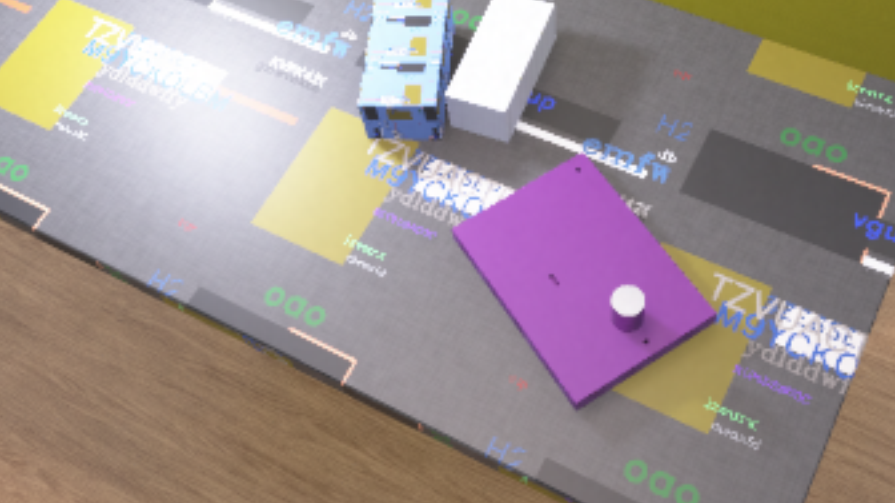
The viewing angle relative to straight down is 28°.
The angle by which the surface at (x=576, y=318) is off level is 0°.
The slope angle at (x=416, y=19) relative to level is 0°.
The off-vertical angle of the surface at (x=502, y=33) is 90°.
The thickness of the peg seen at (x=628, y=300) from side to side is 2.8 centimetres.
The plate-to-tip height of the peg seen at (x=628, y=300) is 3.4 centimetres.
